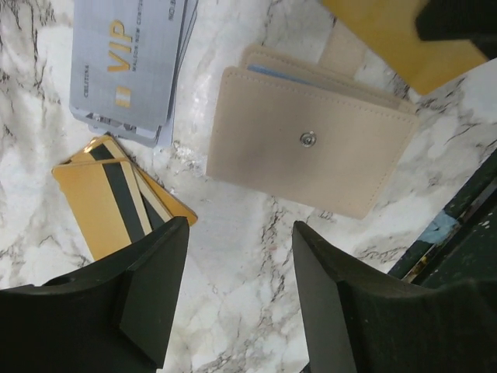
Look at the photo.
| remaining TCP advance to the card holder at (x=338, y=175) | 38 mm |
| the card holder at (x=338, y=175) lateral side vs the fingertips | Right |
| hand lateral shift for the silver VIP card at (x=125, y=40) | 61 mm left |
| gripper advance needed to reach the silver VIP card at (x=125, y=40) | 85 mm |
